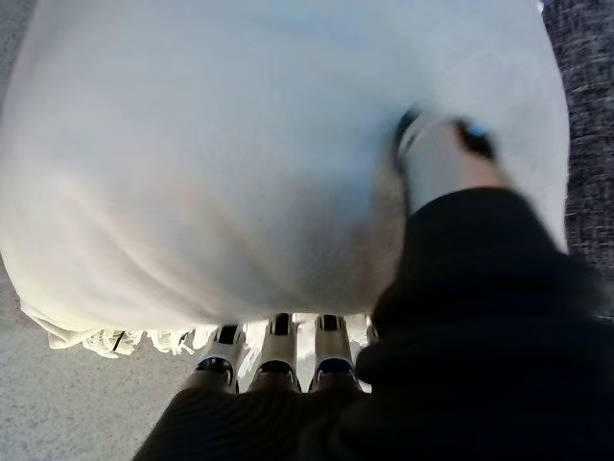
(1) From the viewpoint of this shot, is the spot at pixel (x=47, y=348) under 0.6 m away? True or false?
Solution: True.
